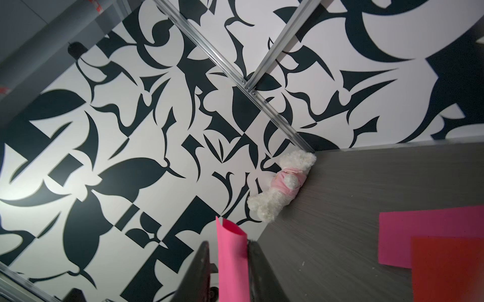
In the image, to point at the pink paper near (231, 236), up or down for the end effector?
up
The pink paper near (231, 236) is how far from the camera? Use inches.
3
